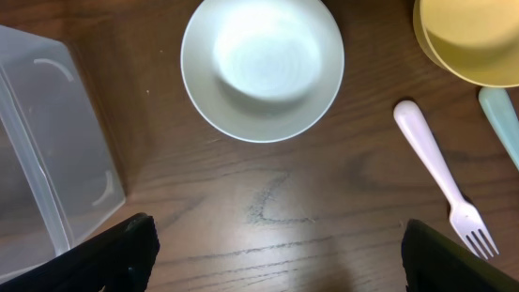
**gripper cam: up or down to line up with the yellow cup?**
It's up.

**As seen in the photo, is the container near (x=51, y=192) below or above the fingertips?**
The container near (x=51, y=192) appears above the fingertips in the photo.

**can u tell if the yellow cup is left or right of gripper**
I'd say right.

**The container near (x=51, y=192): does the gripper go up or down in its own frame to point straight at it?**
The gripper should go down.

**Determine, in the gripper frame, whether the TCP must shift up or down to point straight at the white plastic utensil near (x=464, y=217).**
Go down.

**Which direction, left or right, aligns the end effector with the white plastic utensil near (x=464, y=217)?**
Looks like right.

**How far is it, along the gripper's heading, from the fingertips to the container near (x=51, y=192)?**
I'd say 0.083 m.

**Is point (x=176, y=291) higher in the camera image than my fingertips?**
No.

